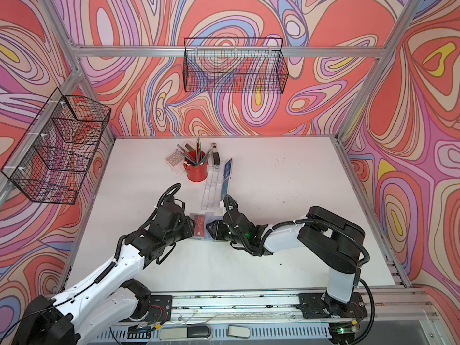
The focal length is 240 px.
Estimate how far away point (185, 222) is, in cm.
73.5
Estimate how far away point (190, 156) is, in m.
1.027
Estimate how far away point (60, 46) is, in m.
0.878
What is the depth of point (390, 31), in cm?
88.7
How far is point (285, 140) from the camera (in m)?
1.254
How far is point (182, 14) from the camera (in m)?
0.855
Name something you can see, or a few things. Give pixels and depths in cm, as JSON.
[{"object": "pink calculator", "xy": [175, 159], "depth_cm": 112.2}, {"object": "red pen cup", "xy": [195, 165], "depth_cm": 100.5}, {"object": "aluminium base rail", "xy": [345, 316], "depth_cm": 66.2}]
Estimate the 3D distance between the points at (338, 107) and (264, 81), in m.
0.404
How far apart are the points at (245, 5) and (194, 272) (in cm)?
94.5
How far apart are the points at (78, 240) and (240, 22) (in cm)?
103.7
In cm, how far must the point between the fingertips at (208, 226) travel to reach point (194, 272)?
16.5
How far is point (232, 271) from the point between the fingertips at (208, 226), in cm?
17.7
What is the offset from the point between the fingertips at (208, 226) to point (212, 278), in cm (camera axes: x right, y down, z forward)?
1.6, 14.7, -10.0
